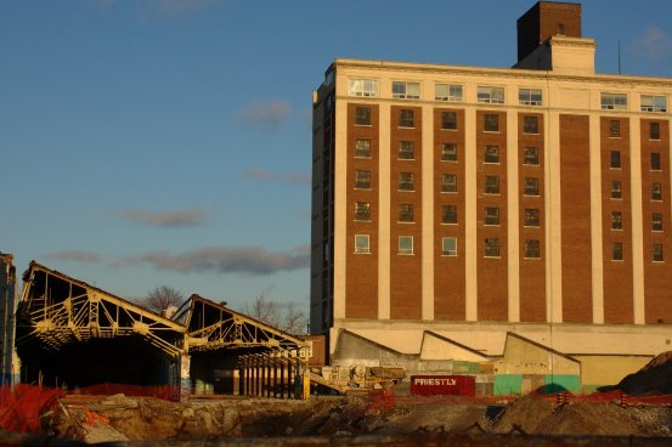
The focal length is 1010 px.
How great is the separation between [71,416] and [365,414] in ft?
95.6

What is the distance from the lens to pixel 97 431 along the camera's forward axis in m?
28.1

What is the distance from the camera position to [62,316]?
65.6 metres

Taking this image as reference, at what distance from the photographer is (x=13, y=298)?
61318mm

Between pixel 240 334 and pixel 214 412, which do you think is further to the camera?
pixel 240 334

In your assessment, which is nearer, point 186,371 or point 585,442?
point 585,442

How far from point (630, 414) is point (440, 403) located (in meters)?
16.4

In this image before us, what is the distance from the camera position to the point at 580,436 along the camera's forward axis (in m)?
5.54

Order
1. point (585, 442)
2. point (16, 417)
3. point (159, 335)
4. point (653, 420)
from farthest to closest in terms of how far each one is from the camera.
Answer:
point (159, 335), point (653, 420), point (16, 417), point (585, 442)

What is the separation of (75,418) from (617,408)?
27688 millimetres

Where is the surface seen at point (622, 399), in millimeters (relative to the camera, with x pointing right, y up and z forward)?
(15617, -9563, 54683)

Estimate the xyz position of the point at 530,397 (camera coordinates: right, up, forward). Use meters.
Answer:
(8.86, -7.95, 45.82)

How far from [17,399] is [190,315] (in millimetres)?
37764

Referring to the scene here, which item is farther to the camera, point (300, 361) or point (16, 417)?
point (300, 361)

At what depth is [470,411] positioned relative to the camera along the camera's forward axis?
55.6 m

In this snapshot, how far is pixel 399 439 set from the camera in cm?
557

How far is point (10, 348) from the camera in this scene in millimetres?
59398

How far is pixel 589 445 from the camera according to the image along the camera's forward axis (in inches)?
213

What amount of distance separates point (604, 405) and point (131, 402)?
25258 mm

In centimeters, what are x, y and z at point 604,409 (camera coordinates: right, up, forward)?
(1191, -827, 4454)

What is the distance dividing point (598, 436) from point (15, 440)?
3294mm

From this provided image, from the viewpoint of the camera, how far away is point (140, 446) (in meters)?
5.70

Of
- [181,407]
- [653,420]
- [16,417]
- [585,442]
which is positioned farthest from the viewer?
[181,407]
